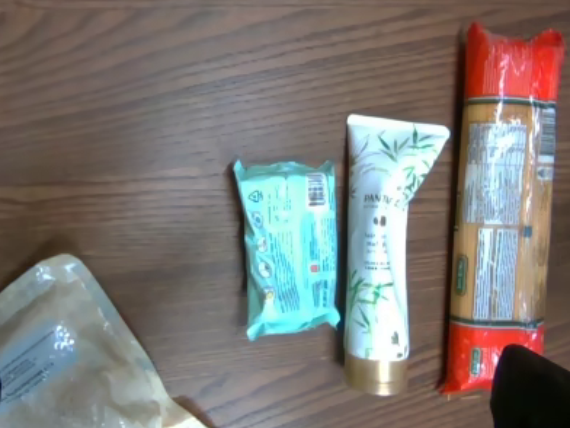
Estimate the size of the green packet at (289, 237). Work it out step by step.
Actual size ≈ 12.4 cm
Opposite edges: (283, 164), (297, 330)
Size in pixels = √((297 − 283)² + (330 − 164)²) = 167 px
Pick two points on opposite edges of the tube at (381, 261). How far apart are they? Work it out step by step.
Actual size ≈ 20.7 cm
Opposite edges: (366, 392), (399, 121)
Size in pixels = √((399 − 366)² + (392 − 121)²) = 273 px
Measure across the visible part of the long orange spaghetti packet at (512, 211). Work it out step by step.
Actual size ≈ 7.8 cm
Opposite edges: (457, 207), (550, 214)
Size in pixels = √((550 − 457)² + (214 − 207)²) = 93 px
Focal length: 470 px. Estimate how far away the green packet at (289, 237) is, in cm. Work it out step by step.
Distance = focal length × actual size ÷ size in pixels = 470 × 12.4 ÷ 167 = 34.9 cm
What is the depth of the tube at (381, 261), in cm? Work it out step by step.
Distance = focal length × actual size ÷ size in pixels = 470 × 20.7 ÷ 273 = 35.6 cm
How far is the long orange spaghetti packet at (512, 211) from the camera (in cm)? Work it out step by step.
Distance = focal length × actual size ÷ size in pixels = 470 × 7.8 ÷ 93 = 39.4 cm
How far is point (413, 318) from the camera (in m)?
0.400
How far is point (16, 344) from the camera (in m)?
0.310
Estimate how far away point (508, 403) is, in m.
0.083
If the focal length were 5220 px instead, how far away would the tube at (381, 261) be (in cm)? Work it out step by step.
Distance = focal length × actual size ÷ size in pixels = 5220 × 20.7 ÷ 273 = 395.8 cm
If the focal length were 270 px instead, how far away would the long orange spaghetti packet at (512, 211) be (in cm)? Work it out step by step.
Distance = focal length × actual size ÷ size in pixels = 270 × 7.8 ÷ 93 = 22.6 cm
